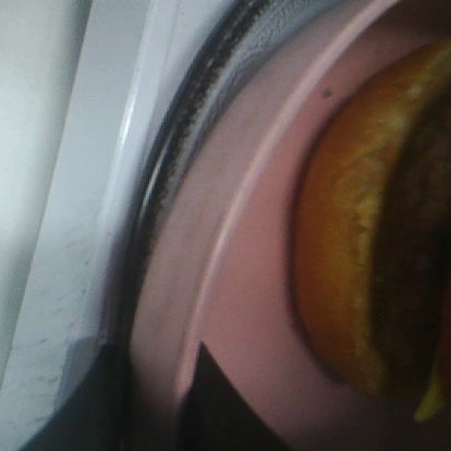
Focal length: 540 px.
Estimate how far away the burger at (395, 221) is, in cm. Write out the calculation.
Real span ≈ 9.1 cm
Endpoints: (395, 63), (395, 398)
Apparent span = 398 - 63 = 335 px
Depth = focal length * real span / apparent span = 540 * 9.1 / 335 = 14.7 cm
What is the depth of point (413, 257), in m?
0.13
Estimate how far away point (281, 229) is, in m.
0.15
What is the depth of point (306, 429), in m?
0.17
